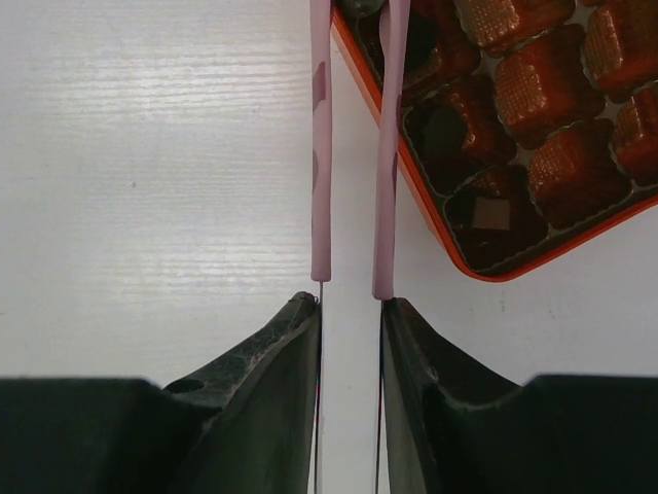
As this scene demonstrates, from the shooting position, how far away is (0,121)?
0.779ft

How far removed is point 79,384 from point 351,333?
250 millimetres

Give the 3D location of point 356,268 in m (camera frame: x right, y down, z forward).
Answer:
(0.017, 0.013, 0.264)

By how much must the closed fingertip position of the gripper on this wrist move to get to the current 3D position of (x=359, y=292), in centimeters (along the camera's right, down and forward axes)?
(1.1, 1.0, 12.0)

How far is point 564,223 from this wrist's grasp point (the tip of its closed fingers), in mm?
121

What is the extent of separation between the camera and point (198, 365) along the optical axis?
28.6cm

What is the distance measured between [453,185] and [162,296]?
0.591 ft

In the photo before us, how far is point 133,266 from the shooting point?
264mm

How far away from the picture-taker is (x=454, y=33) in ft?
0.608

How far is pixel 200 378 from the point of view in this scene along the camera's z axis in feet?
0.249

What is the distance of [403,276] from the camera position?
0.872 ft

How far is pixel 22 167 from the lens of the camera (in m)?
0.245

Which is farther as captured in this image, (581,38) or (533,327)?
(533,327)

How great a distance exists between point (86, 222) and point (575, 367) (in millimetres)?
318

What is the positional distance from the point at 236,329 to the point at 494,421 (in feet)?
0.820

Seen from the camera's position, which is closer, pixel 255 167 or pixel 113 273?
pixel 255 167

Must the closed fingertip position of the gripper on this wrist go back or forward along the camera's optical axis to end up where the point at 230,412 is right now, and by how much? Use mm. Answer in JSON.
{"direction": "back", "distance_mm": 104}

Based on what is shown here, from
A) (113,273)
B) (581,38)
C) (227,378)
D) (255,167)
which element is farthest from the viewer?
(113,273)

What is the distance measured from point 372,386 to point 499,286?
105 millimetres

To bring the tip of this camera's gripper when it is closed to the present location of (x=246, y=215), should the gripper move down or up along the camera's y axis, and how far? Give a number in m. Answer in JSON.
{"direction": "up", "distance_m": 0.035}

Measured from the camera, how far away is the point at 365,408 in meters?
0.298

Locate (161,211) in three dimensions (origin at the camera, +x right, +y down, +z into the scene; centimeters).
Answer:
(-9.2, -2.0, 25.3)

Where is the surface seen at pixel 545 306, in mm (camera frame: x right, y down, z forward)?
(138, 38, 273)

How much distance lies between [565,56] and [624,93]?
0.032m

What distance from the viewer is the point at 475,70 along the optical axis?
18.3 cm

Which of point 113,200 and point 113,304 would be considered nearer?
point 113,200

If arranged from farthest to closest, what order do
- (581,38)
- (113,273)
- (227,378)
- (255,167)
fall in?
(113,273)
(255,167)
(581,38)
(227,378)
